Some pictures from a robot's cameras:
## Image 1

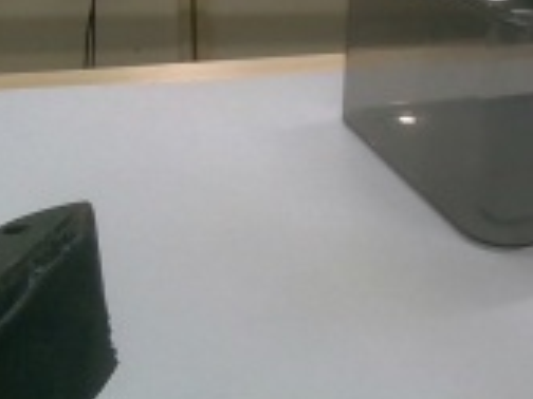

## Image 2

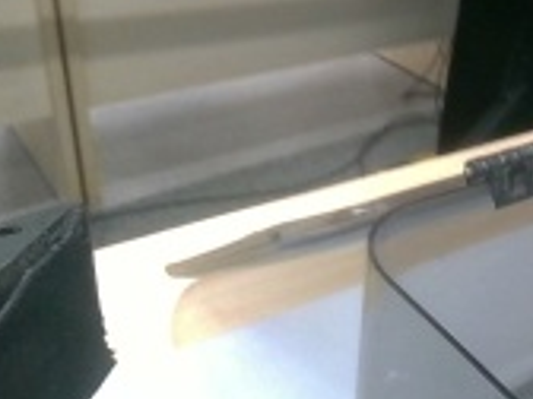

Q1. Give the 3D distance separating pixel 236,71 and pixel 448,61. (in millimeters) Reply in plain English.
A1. Pixel 236,71 and pixel 448,61 are 467 millimeters apart.

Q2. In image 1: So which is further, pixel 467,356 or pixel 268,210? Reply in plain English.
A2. Of pixel 467,356 and pixel 268,210, the one sitting further away is pixel 268,210.

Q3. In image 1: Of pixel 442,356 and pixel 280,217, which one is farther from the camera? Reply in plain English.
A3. Between pixel 442,356 and pixel 280,217, the one that lies farther from the camera is pixel 280,217.

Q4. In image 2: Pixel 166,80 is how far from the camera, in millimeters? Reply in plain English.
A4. Pixel 166,80 sits 1472 millimeters from the camera.

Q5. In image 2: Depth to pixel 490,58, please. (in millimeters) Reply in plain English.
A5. The depth at pixel 490,58 is 1384 millimeters.

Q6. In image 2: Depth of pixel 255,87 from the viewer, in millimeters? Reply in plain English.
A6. The estimated depth of pixel 255,87 from the camera is 2064 millimeters.

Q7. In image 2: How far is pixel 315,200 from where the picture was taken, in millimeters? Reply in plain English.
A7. The image puts pixel 315,200 at a depth of 392 millimeters.

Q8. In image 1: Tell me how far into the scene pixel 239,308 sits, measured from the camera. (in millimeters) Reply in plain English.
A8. The estimated depth of pixel 239,308 from the camera is 249 millimeters.

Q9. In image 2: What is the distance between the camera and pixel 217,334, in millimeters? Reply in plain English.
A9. As far as I can tell, pixel 217,334 is 270 millimeters from the camera.

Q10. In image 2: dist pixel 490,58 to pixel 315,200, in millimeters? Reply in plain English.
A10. The direct distance between pixel 490,58 and pixel 315,200 works out to 1123 millimeters.

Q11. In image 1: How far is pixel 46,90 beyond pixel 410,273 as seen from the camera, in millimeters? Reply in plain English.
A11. Compared with pixel 410,273, pixel 46,90 is farther from the lens by 161 millimeters.

